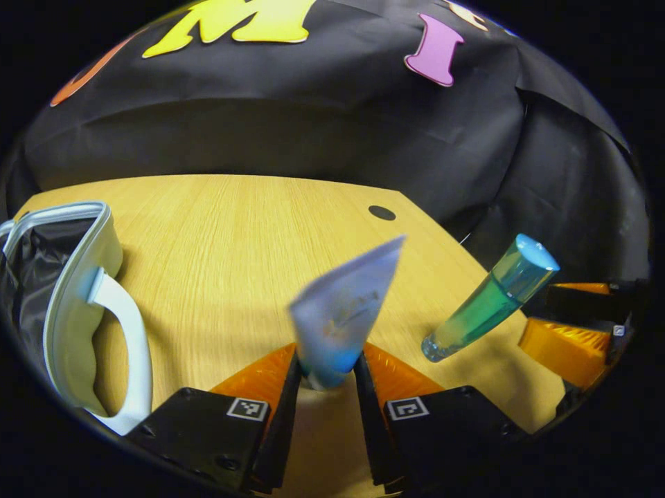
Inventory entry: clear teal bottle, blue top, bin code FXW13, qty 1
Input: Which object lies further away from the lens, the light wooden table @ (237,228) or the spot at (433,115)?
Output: the spot at (433,115)
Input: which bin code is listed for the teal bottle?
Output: The bin code listed is FXW13.
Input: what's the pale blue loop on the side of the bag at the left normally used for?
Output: It's a handle, normally used for carrying the bag.
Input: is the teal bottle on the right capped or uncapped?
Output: The teal bottle has its cap on.
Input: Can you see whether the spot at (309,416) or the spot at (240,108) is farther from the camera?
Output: the spot at (240,108)
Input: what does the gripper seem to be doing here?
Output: It seems to be picking up or moving a whitish tube above the table.
